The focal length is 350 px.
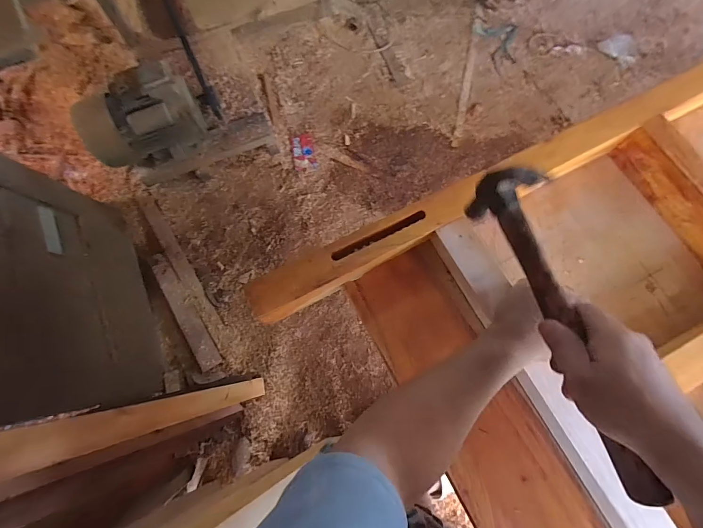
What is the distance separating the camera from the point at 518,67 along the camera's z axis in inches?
65.31

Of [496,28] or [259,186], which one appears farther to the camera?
[496,28]

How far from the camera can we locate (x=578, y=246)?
568 millimetres

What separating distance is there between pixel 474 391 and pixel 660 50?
217.3cm

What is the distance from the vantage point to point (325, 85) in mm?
1655

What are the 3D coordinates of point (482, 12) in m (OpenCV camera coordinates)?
(0.657, -1.256, 1.734)

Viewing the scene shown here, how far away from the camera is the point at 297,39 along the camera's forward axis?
1.664m

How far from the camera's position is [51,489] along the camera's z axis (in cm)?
65.9

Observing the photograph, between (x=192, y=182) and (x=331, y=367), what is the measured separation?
97.6 centimetres

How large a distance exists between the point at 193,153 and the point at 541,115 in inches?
61.79

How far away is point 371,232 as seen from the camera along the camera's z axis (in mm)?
499

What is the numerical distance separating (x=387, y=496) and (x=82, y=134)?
154.7cm

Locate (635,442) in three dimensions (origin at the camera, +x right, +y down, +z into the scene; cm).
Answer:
(22.4, 14.1, 27.3)

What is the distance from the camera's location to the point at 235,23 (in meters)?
1.530

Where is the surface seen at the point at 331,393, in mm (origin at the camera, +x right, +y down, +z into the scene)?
(-77, 488, 1306)

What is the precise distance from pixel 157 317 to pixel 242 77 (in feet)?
3.692

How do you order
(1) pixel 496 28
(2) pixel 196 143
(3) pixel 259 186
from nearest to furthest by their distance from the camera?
(2) pixel 196 143
(3) pixel 259 186
(1) pixel 496 28

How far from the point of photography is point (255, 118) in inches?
57.97

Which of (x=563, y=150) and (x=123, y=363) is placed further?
(x=123, y=363)

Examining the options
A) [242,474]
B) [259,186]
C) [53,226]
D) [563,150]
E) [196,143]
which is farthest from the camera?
[259,186]

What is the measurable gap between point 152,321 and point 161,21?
135.6cm

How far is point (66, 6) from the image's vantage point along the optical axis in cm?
164.4
